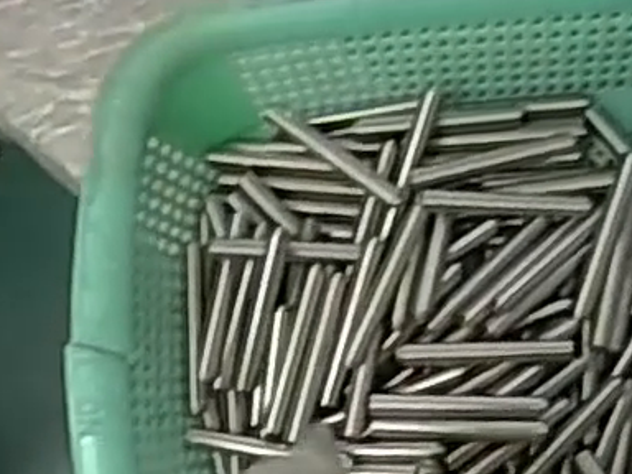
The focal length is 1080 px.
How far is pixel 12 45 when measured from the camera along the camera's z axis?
1.435 feet

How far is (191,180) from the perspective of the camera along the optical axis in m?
0.38

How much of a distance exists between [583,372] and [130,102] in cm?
17.3

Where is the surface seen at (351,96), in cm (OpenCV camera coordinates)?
(1.3, -4.9, 38.7)

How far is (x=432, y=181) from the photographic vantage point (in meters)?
0.37

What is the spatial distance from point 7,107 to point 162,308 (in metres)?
0.11

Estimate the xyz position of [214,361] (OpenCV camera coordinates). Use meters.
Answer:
(-0.034, 0.043, 0.371)

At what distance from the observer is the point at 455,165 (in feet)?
1.22

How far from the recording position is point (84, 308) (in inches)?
13.16

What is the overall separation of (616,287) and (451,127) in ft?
0.26

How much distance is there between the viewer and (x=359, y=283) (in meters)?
0.36

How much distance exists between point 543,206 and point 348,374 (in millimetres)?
89

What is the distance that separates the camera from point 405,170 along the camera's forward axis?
37.1 centimetres

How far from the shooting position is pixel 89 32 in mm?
434

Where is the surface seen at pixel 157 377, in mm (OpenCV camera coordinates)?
(-54, 49, 371)

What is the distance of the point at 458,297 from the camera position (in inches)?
14.40
